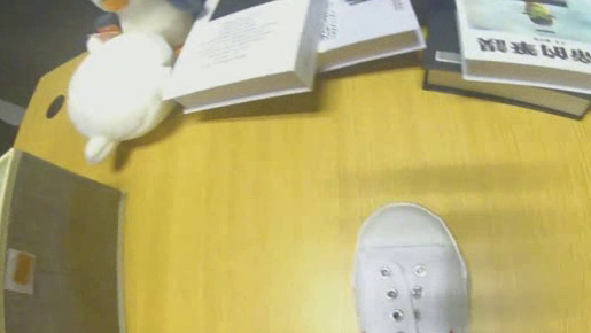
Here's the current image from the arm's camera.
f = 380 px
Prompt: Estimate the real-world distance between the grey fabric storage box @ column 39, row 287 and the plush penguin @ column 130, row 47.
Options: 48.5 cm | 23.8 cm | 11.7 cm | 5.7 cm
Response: 23.8 cm

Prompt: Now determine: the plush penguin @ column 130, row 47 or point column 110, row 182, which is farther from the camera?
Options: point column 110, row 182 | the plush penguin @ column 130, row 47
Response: point column 110, row 182

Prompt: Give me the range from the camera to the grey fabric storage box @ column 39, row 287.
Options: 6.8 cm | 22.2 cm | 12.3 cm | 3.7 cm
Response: 22.2 cm

